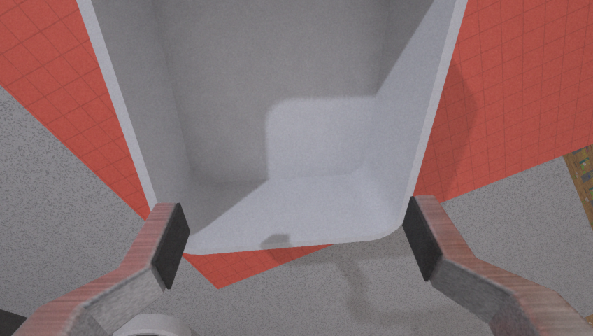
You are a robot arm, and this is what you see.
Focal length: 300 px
Project the fingertip-to-bin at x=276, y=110 vector onto the approach axis: how long is it?
a: 117 mm
b: 64 mm
c: 213 mm

a

Along the line the hand is pointing, how far ahead of the fingertips does the point at x=17, y=197 lie?
a: 179 mm
b: 97 mm
c: 329 mm

b

Where's the bin relative to the claw, left or right?
a: right
b: left

b

How far is the point at x=196, y=24 from where the picture was taken?
a: 294 mm
b: 186 mm

b

Are you pointing at the point at x=196, y=24 closely enough that the miss is under 41 mm?
a: No
b: Yes

a

so is the point at x=319, y=330 left of the tool tip or what
a: Yes
b: No

b

In gripper-forward terms, how far away is the point at x=319, y=330 from the tips?
a: 48 mm
b: 223 mm
c: 103 mm

c

